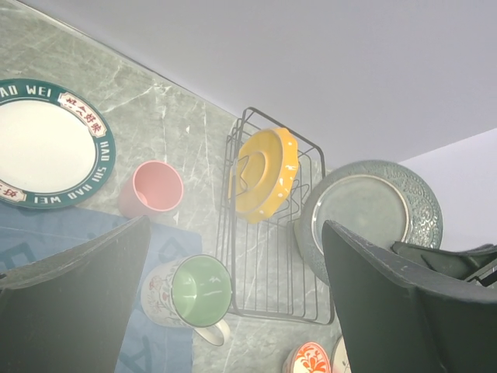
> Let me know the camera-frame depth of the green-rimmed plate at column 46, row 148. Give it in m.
0.452
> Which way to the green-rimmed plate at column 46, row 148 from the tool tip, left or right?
left
